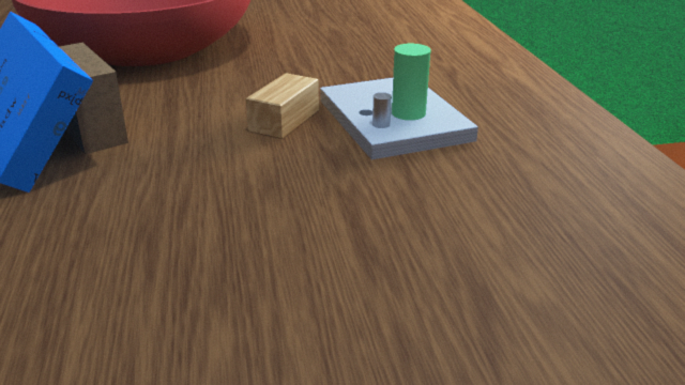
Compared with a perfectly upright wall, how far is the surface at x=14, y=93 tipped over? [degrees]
40
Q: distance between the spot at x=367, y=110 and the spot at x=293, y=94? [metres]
0.063
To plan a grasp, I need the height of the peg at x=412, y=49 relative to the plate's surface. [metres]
0.054
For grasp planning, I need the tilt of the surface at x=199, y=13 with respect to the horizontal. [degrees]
82
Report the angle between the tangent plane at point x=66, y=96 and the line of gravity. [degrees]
0
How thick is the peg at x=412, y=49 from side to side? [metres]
0.028
